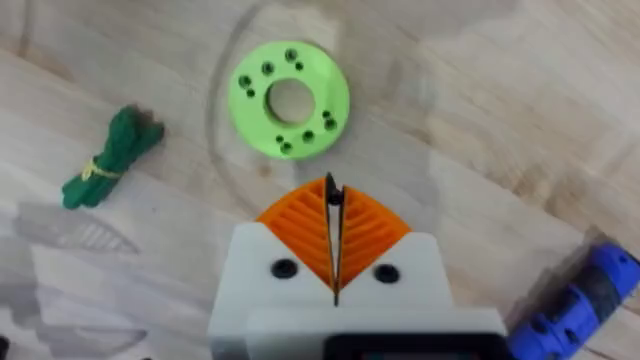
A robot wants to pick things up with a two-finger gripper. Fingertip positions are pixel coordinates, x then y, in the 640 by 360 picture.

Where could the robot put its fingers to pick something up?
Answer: [[89, 142], [139, 178]]

